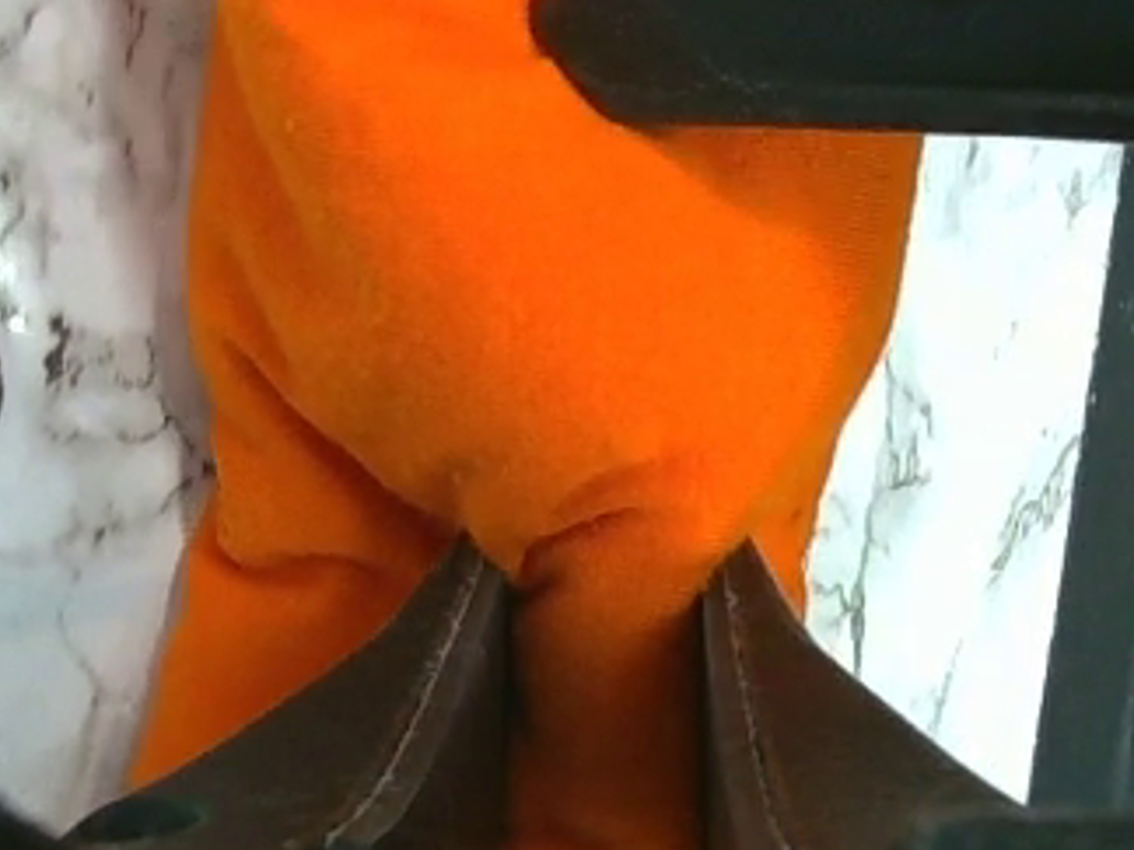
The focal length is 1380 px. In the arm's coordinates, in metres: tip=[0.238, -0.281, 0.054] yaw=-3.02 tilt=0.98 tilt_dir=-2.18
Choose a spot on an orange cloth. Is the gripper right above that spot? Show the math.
Orange cloth: at (544, 330)
Spot straight below the gripper: (414, 494)
Error right in the picture ≈ -0.020 m, ignoring height (the point only appears right of the landing spot because of the viewpoint)
Error up in the picture ≈ 0.029 m
Picture right, in the arm's axes = (cos(yaw), sin(yaw)) = (cos(-3.02), sin(-3.02)) = (-0.993, -0.121)
Picture up, in the arm's axes = (-sin(yaw), cos(yaw)) = (0.121, -0.993)
Move = error right * picture right + error up * picture up = -0.020 * (-0.993, -0.121) + 0.029 * (0.121, -0.993) = (0.023, -0.026) m
Goal = tip + move = (0.238, -0.281) + (0.023, -0.026) = (0.261, -0.307) m
Length of the move = sqrt(0.023^2 + (-0.026)^2) = 0.035 m
Lined up (within 0.02 m)? 0.035 >= 0.02, so no
